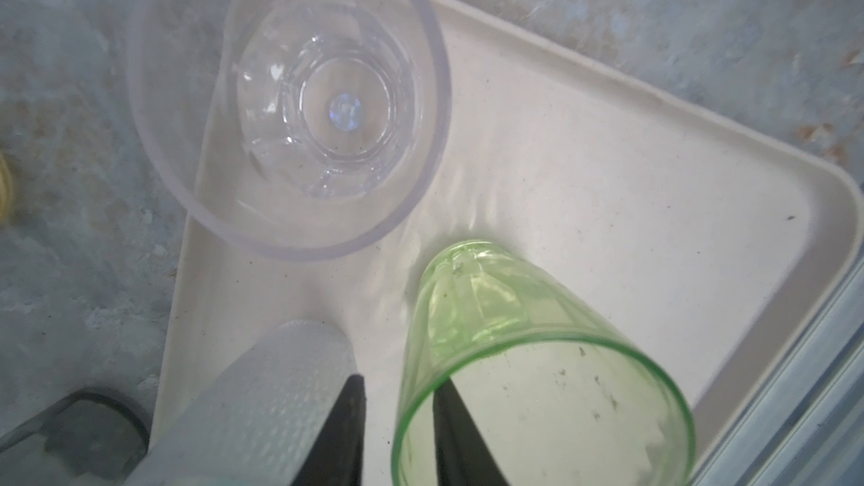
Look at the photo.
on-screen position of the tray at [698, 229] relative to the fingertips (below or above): above
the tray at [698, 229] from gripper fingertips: 14.4 cm
